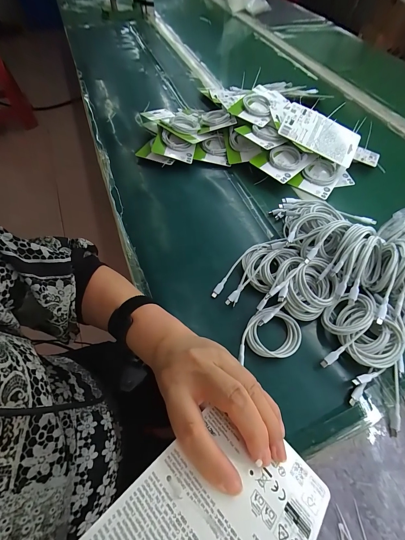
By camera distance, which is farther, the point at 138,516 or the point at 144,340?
the point at 144,340

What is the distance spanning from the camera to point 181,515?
0.150 metres

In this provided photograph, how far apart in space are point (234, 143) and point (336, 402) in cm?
60.0

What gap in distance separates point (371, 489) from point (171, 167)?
0.671 meters

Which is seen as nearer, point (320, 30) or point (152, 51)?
point (152, 51)

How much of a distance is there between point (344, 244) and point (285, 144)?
33.9cm

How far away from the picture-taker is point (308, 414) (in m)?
0.350

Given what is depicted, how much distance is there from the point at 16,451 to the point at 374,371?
42.8 centimetres

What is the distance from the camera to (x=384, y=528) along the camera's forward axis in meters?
0.287

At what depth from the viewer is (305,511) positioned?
17.1 cm

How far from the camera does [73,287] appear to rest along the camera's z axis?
12.42 inches

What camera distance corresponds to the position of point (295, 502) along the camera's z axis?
17.3cm

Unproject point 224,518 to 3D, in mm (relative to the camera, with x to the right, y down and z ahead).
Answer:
(13, 150, 155)

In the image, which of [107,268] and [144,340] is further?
[107,268]

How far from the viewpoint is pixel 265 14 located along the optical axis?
161.3 cm

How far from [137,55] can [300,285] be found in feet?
4.200

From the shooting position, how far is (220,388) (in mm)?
181

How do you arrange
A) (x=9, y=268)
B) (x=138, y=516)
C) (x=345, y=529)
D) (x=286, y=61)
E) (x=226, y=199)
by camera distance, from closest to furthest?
(x=138, y=516)
(x=9, y=268)
(x=345, y=529)
(x=226, y=199)
(x=286, y=61)

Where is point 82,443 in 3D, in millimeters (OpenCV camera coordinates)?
(-161, 233, 345)

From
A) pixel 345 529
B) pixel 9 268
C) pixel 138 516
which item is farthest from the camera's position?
pixel 345 529

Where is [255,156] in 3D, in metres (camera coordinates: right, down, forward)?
(0.131, -0.278, 0.632)

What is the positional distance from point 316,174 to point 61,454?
714 millimetres

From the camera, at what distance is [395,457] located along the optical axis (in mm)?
324
